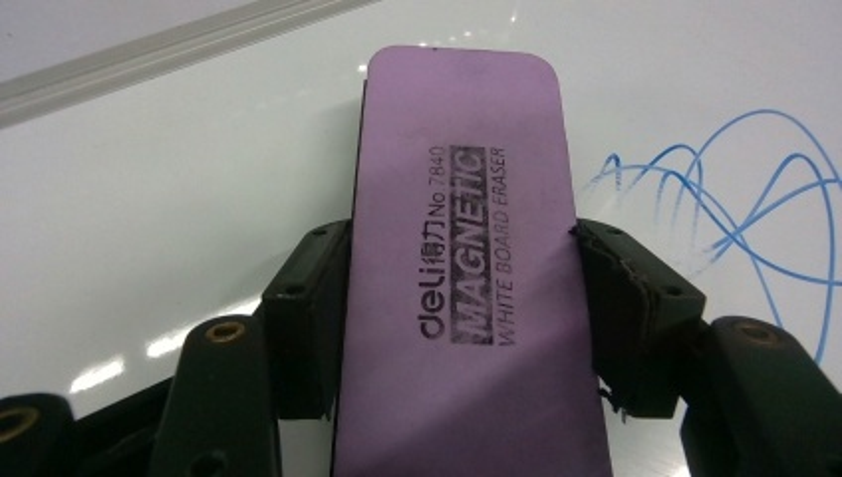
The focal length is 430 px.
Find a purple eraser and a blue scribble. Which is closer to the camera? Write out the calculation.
Purple eraser: at (469, 400), depth ≈ 7.4 cm
Blue scribble: at (688, 175), depth ≈ 13.7 cm
Depths: 7.4 < 13.7
Closer to the camera: purple eraser
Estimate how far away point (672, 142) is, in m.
0.142
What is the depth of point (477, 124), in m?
0.096
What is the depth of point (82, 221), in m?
0.124
